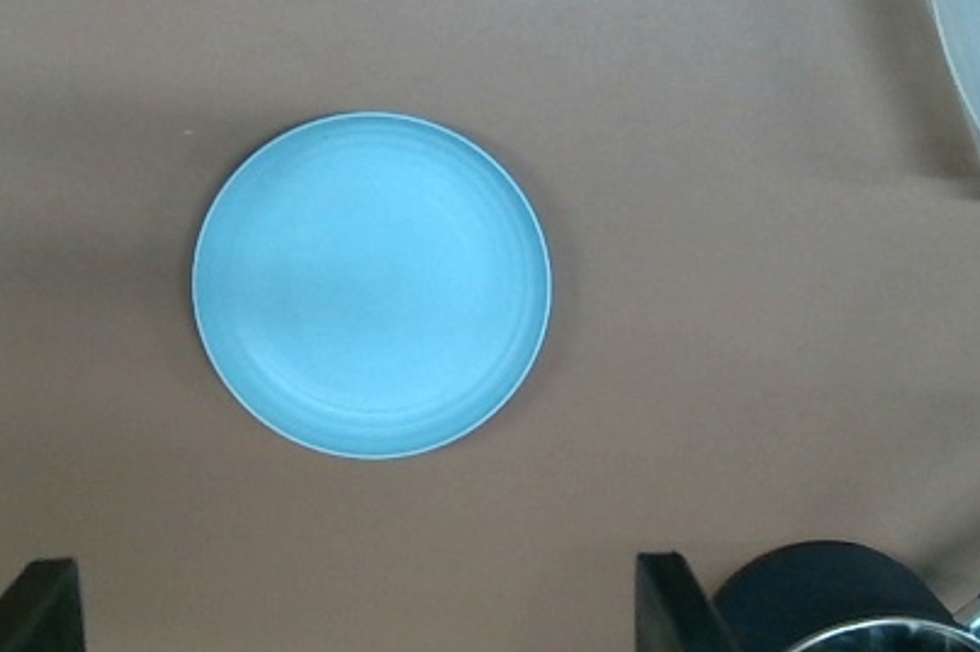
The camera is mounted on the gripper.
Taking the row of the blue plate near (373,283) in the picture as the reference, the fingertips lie below it.
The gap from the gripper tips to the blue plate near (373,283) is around 37.9 cm.
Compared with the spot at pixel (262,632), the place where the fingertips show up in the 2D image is higher.
